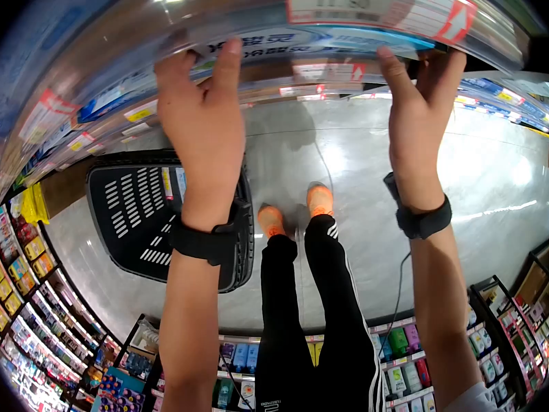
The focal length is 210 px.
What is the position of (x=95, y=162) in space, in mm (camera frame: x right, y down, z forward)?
(-515, -123, 433)

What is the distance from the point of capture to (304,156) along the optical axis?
2.664ft

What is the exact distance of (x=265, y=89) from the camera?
0.401 m

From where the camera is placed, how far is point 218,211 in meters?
0.157

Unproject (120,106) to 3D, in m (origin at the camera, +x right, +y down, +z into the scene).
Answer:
(-0.228, -0.146, 0.223)

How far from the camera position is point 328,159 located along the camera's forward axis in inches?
31.99

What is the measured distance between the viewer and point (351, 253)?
97.0 centimetres

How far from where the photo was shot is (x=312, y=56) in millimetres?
199

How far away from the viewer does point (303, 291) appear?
3.772 ft

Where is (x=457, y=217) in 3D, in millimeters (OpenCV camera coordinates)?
(997, 63, 829)

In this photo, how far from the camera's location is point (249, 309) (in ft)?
4.148

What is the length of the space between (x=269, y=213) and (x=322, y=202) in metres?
0.220

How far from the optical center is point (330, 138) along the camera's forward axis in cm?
77.5
